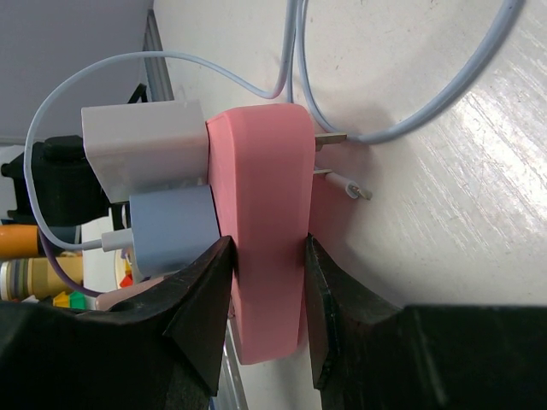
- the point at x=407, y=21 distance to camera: 4.5 inches
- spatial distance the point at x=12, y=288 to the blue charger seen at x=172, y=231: 101.0 inches
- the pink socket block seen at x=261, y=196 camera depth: 4.8 inches
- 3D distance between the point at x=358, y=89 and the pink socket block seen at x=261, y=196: 2.4 inches
